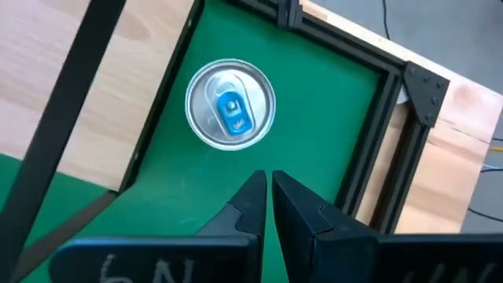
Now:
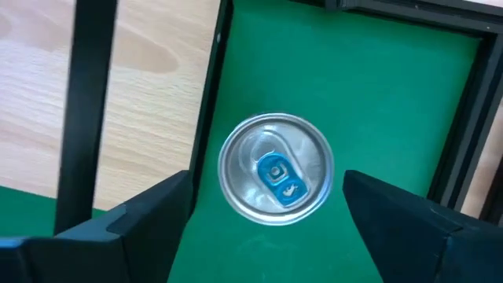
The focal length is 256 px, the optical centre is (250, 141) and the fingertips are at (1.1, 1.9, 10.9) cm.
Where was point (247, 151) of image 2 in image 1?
[212, 85]
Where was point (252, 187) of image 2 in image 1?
[209, 117]
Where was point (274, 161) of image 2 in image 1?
[232, 97]
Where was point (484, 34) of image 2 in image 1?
[382, 71]
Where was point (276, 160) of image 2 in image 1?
[234, 96]
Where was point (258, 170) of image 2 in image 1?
[217, 101]
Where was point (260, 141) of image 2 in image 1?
[224, 80]
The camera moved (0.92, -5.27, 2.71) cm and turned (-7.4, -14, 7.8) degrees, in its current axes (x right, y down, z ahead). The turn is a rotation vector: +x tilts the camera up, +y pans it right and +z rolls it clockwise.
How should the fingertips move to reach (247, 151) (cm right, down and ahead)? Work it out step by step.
Same point in image 1: (212, 85)
Lens distortion: small
With the camera's turn undone = (212, 85) rotated by (7.4, 14, -7.8) degrees = (265, 51)
Parallax in y = 51 − 151 = -100 px
Pixels from centre = 51 − 141 = -90 px
Depth = (focal length × move down − pixels from centre × move ahead) ÷ parallax = (256 × (-5.27) − (-90) × 2.71) ÷ (-100) = (-1349.12 − (-243.9)) ÷ (-100) = -1105.22 ÷ (-100) = 11.1 cm
Right of the camera = (x − centre x) × depth ÷ focal length = (247 − 250) × 11.1 ÷ 256 = -0.1 cm
Down from the camera = (y − centre y) × depth ÷ focal length = (151 − 141) × 11.1 ÷ 256 = 0.4 cm
Offset = (right, down, depth) − fingertips = (-0.1, 0.4, 11.1) − (1.1, 1.9, 10.9) = (-1.2, -1.5, 0.2) cm
Between the fingers? maybe
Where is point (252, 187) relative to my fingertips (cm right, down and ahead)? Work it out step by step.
Same point in image 1: (209, 117)
Lens distortion: small
With the camera's turn undone = (209, 117) rotated by (7.4, 14, -7.8) degrees = (266, 85)
Parallax in y = 85 − 187 = -102 px
Pixels from centre = 85 − 141 = -56 px
Depth = (focal length × move down − pixels from centre × move ahead) ÷ parallax = (256 × (-5.27) − (-56) × 2.71) ÷ (-102) = (-1349.12 − (-151.76)) ÷ (-102) = -1197.36 ÷ (-102) = 11.7 cm
Right of the camera = (x − centre x) × depth ÷ focal length = (252 − 250) × 11.7 ÷ 256 = 0.1 cm
Down from the camera = (y − centre y) × depth ÷ focal length = (187 − 141) × 11.7 ÷ 256 = 2.1 cm
Offset = (right, down, depth) − fingertips = (0.1, 2.1, 11.7) − (1.1, 1.9, 10.9) = (-1.0, 0.2, 0.8) cm
Between the fingers? maybe
